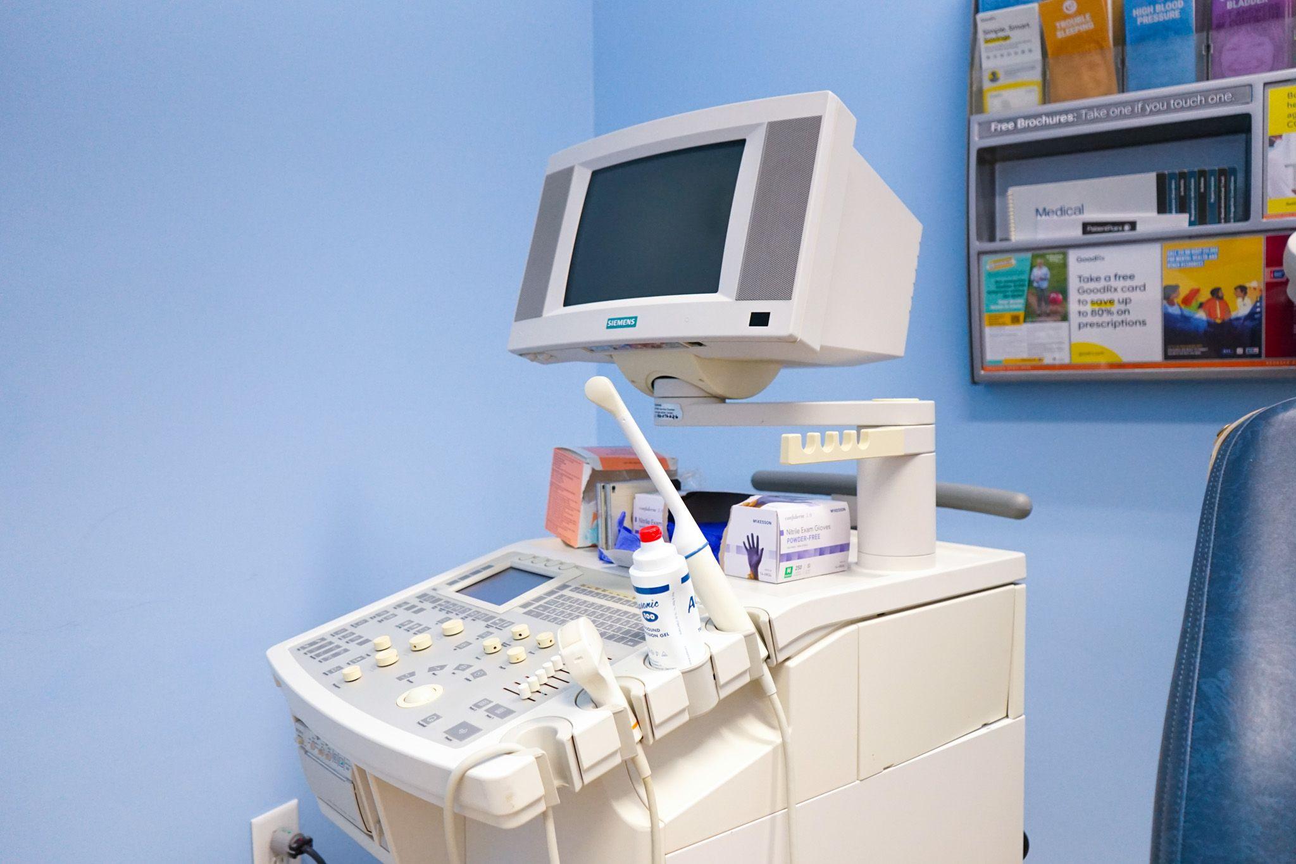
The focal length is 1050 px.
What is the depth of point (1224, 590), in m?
0.95
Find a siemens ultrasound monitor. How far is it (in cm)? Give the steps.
Pixel: (718, 247)
Endpoints: (524, 275), (921, 228)
Size in pixels = √((921 - 524)² + (275 - 228)²) = 400 px
Actual size ≈ 50.3 cm
Distance from the camera = focal length · actual size / size in pixels = 1050 · 50.3 / 400 = 132.0 cm
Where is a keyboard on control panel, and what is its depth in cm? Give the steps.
Pixel: (469, 649)
Endpoints: (321, 683), (635, 607)
Size in pixels = √((635 - 321)² + (683 - 607)²) = 323 px
Actual size ≈ 38.5 cm
Distance from the camera = focal length · actual size / size in pixels = 1050 · 38.5 / 323 = 125.2 cm
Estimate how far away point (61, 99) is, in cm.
157.7
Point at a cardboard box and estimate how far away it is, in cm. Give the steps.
Pixel: (582, 490)
Endpoints: (545, 527), (630, 449)
Size in pixels = √((630 - 545)² + (527 - 449)²) = 115 px
Actual size ≈ 17.4 cm
Distance from the camera = focal length · actual size / size in pixels = 1050 · 17.4 / 115 = 158.9 cm
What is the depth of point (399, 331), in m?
2.06
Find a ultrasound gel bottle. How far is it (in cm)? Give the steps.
Pixel: (666, 602)
Endpoints: (647, 526), (682, 667)
Size in pixels = √((682 - 647)² + (667 - 526)²) = 145 px
Actual size ≈ 15.1 cm
Distance from the camera = focal length · actual size / size in pixels = 1050 · 15.1 / 145 = 109.3 cm
